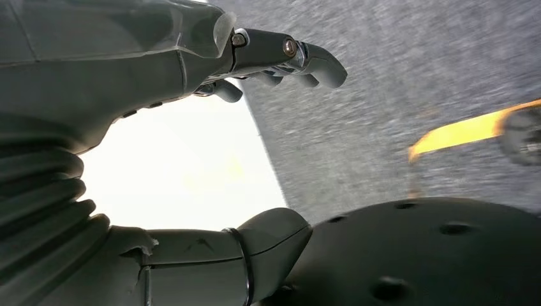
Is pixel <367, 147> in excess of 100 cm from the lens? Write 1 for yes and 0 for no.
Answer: 0
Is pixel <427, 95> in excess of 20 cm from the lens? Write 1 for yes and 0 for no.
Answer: 1
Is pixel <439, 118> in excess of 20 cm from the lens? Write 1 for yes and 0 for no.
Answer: 1
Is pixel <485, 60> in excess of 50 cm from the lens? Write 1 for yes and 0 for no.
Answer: 0
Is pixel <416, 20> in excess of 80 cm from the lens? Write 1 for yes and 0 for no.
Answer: 0
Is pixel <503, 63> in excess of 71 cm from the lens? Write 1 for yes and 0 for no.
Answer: 0
